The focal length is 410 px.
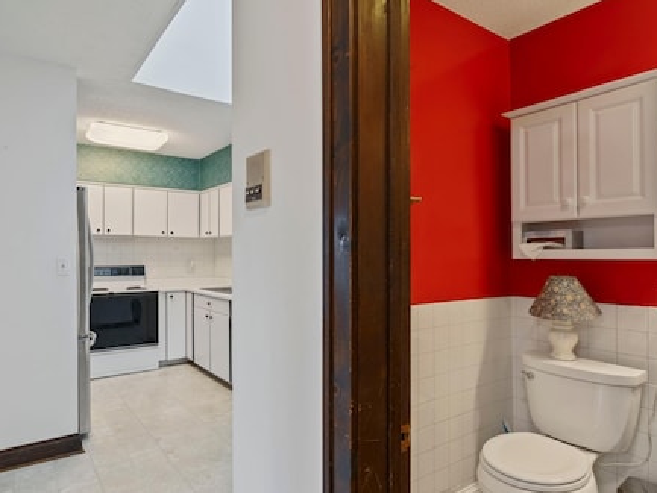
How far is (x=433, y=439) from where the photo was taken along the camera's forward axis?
6.47 feet

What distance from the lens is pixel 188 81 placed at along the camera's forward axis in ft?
10.1

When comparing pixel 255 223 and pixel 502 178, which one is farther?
pixel 502 178

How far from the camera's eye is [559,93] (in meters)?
2.31

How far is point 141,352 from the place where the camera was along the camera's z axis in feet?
13.5

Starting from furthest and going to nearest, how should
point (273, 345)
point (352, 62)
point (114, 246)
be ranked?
point (114, 246), point (273, 345), point (352, 62)

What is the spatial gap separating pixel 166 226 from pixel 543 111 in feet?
12.6

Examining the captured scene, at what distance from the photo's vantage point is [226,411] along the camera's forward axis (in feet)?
10.4

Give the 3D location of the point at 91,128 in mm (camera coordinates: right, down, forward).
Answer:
(-2170, -1077, 3566)

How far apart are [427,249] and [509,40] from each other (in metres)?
1.40

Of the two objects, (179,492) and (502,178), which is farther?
(502,178)

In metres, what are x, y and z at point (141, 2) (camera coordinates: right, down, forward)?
(-0.94, -1.22, 2.01)

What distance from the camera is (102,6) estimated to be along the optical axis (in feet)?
6.61

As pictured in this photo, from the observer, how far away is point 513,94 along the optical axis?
2.50 meters

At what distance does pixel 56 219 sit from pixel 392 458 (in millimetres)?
2547

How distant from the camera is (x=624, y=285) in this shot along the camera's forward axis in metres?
2.09

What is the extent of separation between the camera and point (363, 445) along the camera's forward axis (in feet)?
2.94

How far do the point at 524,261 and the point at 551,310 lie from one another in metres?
0.43

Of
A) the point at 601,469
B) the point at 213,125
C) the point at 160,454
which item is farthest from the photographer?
the point at 213,125

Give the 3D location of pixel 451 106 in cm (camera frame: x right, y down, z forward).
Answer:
(60, -70, 216)

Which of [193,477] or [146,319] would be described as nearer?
[193,477]

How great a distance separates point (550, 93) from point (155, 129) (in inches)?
128

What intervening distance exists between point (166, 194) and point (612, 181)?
4.12 meters
